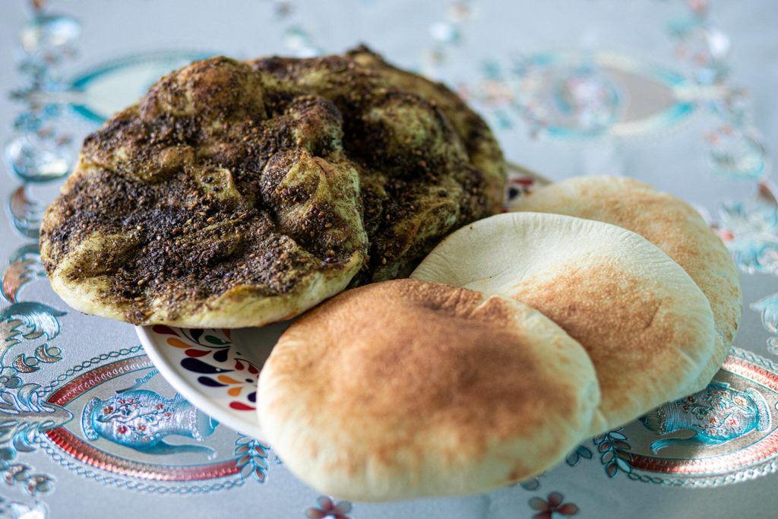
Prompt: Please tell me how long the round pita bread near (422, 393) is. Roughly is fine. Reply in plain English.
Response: 14 cm end to end.

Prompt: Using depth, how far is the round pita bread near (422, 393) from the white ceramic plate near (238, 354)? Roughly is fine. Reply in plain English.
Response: roughly 11 cm

